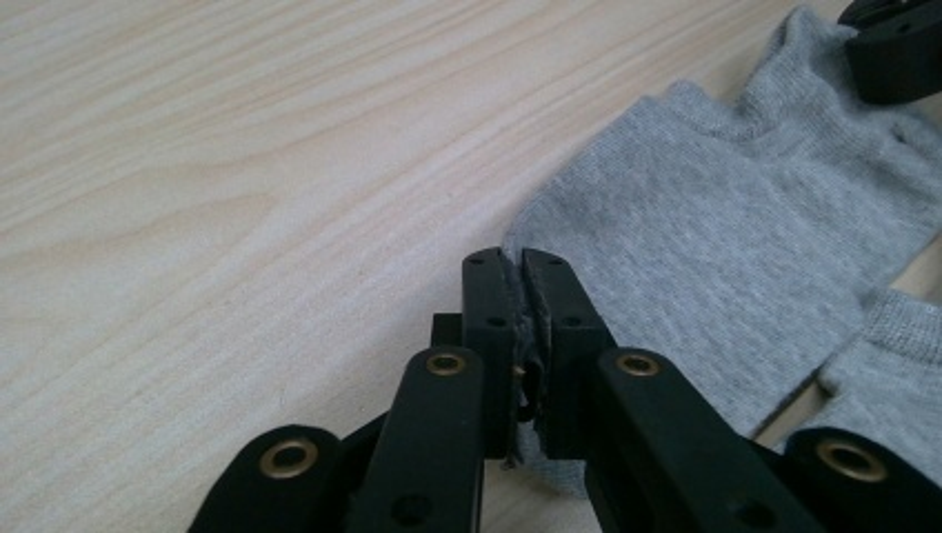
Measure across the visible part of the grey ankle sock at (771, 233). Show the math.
Actual span ≈ 7.6 cm
Endpoints: (640, 102), (858, 320)
Span in pixels = √((858 - 640)² + (320 - 102)²) = 308 px
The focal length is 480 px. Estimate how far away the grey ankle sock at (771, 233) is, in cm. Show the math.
Depth = focal length · actual span / span in pixels = 480 · 7.6 / 308 = 11.8 cm
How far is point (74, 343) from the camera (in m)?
0.111
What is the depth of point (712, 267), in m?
0.111
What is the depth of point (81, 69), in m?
0.146
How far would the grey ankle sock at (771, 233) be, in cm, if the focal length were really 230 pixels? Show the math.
Depth = focal length · actual span / span in pixels = 230 · 7.6 / 308 = 5.7 cm
